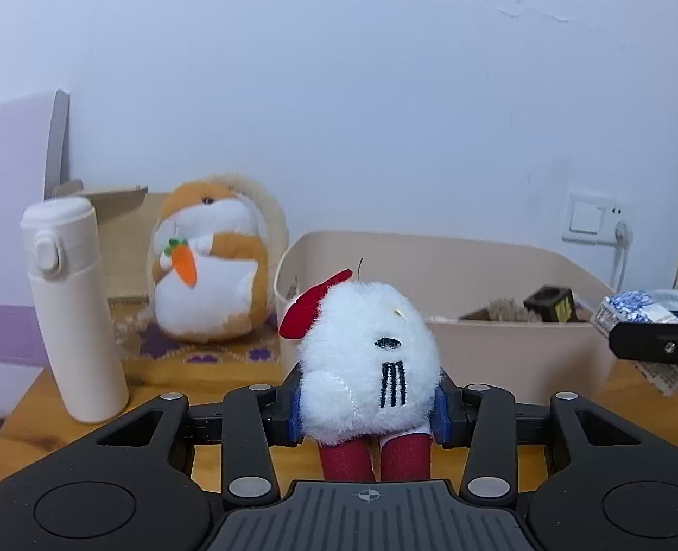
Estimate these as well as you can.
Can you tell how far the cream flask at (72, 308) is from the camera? 25.2 cm.
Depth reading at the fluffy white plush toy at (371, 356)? 12.1 cm.
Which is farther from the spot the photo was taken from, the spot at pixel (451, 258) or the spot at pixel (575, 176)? The spot at pixel (575, 176).
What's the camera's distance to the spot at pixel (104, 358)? 28.7 cm.
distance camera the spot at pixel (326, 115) 51.5 cm.
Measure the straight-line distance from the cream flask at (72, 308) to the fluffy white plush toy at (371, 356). 24.5 cm.
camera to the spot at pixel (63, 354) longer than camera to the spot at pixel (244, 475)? Yes.
